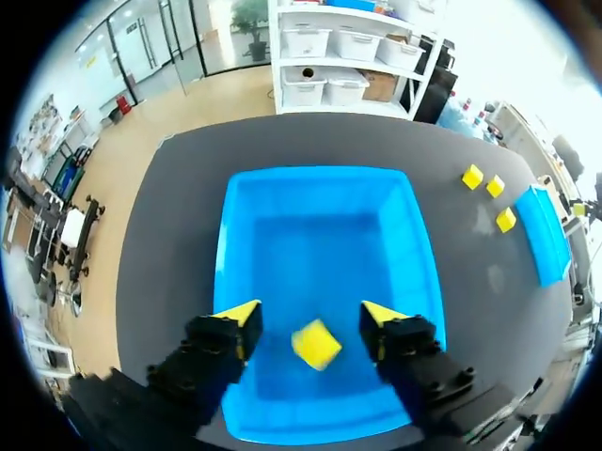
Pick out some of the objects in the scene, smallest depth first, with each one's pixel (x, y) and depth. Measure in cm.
1. large blue plastic tray: [308, 243]; 21.2 cm
2. yellow cube: [472, 177]; 25.5 cm
3. white storage bin: [345, 86]; 112.2 cm
4. white storage bin: [298, 90]; 114.4 cm
5. brown cardboard box: [382, 85]; 120.2 cm
6. plastic water bottle: [451, 112]; 122.7 cm

